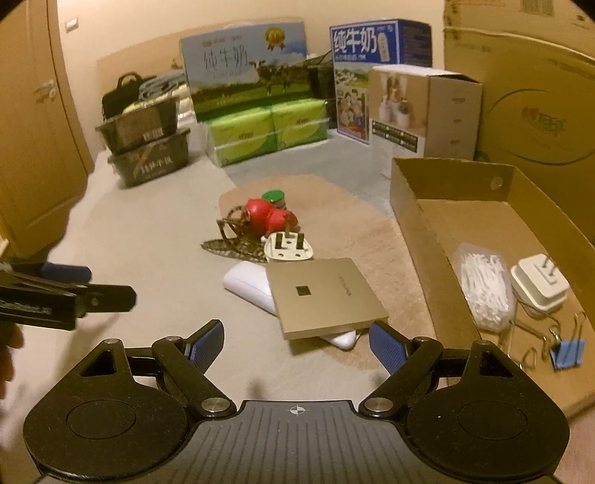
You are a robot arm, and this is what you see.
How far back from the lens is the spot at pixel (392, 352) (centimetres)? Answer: 10.5
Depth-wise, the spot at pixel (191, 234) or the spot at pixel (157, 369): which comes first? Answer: spot at pixel (157, 369)
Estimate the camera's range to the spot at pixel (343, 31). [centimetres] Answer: 44.4
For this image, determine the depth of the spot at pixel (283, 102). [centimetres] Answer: 56.9
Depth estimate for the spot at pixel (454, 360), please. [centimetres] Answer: 7.8
